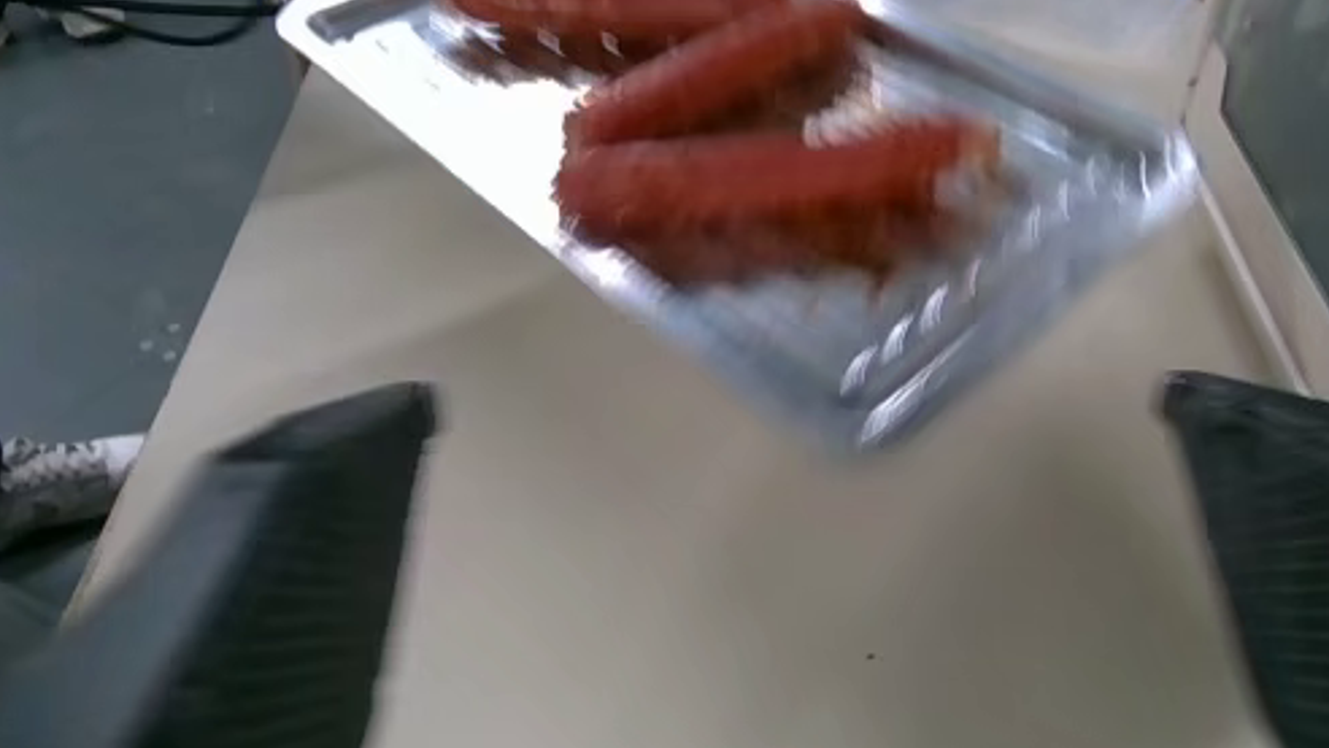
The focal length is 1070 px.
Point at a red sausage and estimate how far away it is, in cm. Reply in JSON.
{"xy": [682, 93], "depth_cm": 27.7}
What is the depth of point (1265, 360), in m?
0.313
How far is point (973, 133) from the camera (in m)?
0.266
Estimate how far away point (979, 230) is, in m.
0.253
